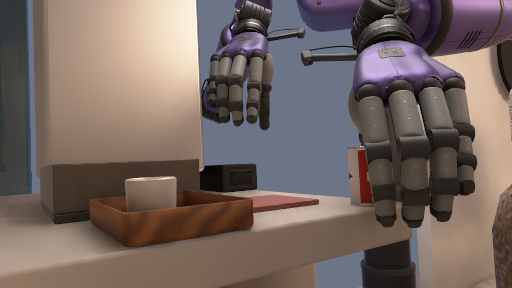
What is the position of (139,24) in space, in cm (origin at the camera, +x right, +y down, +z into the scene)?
(-21.5, -22.1, 68.5)

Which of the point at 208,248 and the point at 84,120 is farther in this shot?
the point at 84,120

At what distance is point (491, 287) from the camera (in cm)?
258.8

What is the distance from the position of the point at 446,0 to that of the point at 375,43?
6.09 inches

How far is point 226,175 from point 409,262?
74.1cm

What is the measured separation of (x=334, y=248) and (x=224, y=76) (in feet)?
1.58

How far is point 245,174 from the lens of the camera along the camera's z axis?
32.61 inches

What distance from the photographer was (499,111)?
2.99 m

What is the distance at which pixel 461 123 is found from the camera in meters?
0.43

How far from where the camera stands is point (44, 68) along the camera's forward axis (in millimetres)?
600

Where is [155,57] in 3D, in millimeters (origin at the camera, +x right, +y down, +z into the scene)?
(-189, -163, 698)

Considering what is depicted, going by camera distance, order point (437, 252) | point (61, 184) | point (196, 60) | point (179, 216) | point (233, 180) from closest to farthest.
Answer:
point (179, 216)
point (61, 184)
point (196, 60)
point (233, 180)
point (437, 252)

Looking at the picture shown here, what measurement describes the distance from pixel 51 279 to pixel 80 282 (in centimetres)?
2.0

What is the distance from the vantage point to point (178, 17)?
2.389 feet

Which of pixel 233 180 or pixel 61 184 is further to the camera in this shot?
pixel 233 180

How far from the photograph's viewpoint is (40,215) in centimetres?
56.2

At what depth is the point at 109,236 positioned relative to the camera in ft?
1.21

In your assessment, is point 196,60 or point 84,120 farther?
point 196,60

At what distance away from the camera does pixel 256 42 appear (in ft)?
2.86

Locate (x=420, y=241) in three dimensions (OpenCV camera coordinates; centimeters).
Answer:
(108.9, 64.5, 245.6)

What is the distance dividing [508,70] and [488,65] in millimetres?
161

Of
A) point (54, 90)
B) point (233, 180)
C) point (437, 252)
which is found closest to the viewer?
point (54, 90)

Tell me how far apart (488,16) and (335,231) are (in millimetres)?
497
